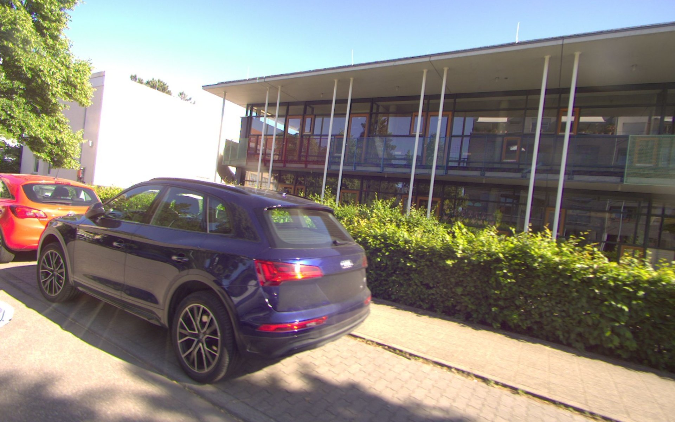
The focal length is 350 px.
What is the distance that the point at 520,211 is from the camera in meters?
13.7

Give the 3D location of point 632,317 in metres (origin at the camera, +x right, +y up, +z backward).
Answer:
(3.77, -1.19, -4.47)

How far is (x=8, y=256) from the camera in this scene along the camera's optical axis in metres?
5.66

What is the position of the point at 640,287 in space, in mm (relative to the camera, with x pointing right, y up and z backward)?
(3897, -840, -4493)

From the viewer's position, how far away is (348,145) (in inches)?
583

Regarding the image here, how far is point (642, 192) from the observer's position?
37.1 feet

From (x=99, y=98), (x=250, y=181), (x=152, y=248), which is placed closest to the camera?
(x=152, y=248)

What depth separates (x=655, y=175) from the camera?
383 inches

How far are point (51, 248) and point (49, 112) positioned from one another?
906cm

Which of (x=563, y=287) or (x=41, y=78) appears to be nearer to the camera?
(x=563, y=287)

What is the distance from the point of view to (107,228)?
3680 millimetres

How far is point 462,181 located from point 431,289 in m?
8.80

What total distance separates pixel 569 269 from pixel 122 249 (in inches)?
220

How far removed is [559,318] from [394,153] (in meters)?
9.68

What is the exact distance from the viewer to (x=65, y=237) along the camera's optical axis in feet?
13.4

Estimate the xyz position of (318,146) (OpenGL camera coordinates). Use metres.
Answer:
(-0.92, 3.21, -15.60)

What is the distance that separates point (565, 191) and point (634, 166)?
2.62 meters

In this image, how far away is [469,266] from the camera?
218 inches

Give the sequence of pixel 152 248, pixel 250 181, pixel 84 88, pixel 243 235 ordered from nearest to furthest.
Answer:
pixel 243 235
pixel 152 248
pixel 84 88
pixel 250 181

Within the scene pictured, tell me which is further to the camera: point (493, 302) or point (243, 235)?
point (493, 302)

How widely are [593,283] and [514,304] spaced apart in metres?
1.03

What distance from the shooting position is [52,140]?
32.3 feet

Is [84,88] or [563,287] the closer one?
[563,287]
